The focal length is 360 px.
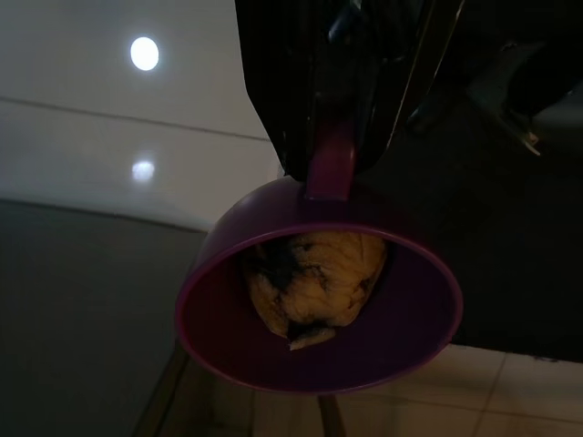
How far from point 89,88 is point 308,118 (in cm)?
70.2

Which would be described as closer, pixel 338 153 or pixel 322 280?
pixel 338 153

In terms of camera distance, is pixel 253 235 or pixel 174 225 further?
pixel 174 225

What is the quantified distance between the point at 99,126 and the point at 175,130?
0.448 ft

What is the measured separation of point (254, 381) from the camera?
0.469 ft

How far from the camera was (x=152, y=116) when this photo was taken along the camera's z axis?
656 millimetres

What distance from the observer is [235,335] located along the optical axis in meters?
0.148

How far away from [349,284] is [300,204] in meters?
0.042

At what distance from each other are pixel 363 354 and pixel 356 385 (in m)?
0.012

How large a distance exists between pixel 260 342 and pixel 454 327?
0.077m

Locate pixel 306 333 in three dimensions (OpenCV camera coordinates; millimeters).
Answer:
(6, 41, 133)

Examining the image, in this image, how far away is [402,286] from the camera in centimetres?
14.3

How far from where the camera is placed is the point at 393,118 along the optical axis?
0.071 metres

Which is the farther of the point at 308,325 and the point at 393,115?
the point at 308,325

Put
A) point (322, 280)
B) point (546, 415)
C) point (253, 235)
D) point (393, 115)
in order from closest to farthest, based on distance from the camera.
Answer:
1. point (393, 115)
2. point (253, 235)
3. point (322, 280)
4. point (546, 415)

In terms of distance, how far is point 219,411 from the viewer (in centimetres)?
88.0

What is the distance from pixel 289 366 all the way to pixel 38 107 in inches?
28.35

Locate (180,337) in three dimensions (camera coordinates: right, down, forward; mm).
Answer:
(-36, 39, 121)

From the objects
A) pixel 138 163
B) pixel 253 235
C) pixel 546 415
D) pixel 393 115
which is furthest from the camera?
pixel 546 415

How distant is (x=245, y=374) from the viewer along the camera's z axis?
0.142 m

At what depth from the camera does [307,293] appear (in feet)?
0.417

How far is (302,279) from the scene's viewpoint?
126 mm

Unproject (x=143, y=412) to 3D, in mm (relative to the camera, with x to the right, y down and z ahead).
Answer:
(-138, 180, 338)
